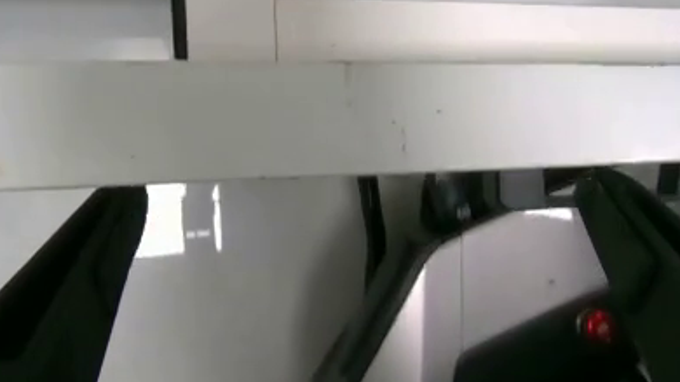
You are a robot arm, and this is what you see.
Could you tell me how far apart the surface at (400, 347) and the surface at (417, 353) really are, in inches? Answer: about 0.6 in
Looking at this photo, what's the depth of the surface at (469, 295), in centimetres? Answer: about 42.6 cm
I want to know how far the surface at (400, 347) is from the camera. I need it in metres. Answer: about 0.413 m
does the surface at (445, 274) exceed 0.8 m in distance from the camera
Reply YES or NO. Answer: NO
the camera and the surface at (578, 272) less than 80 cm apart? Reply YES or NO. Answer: YES
